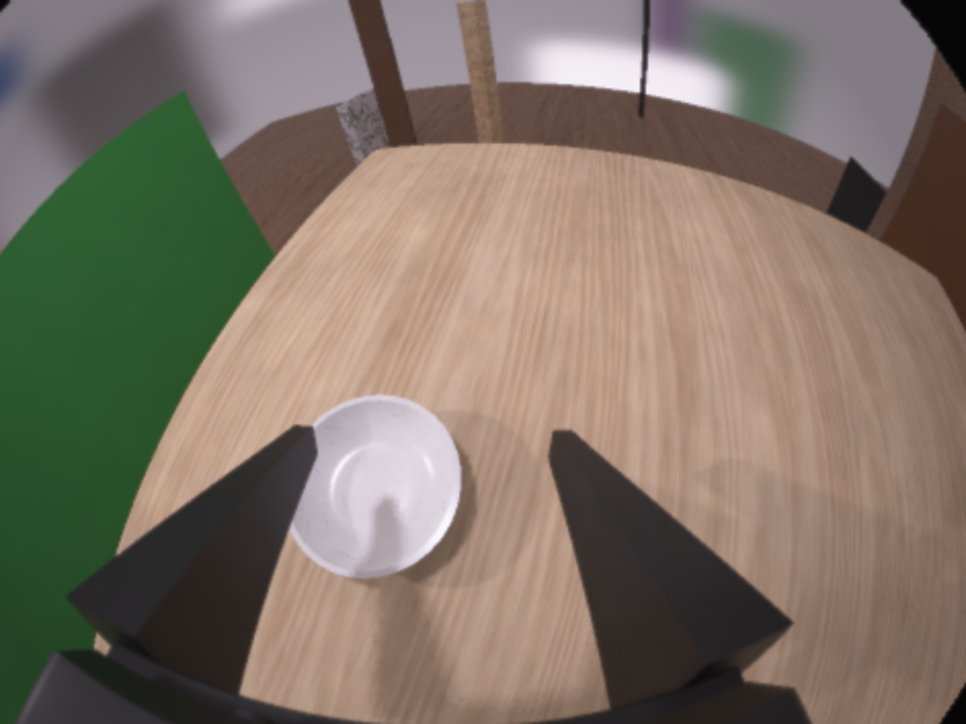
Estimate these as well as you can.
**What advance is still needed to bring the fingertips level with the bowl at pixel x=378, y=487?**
around 0.031 m

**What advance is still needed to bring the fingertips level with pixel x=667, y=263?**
around 0.131 m

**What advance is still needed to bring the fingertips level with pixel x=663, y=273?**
around 0.123 m

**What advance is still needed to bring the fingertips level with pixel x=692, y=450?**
around 0.023 m

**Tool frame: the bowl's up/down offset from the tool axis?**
down by 0.045 m

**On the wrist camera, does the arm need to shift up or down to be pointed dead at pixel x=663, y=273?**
up

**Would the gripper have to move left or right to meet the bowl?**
left

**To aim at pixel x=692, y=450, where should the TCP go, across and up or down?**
right by 0.128 m, down by 0.024 m

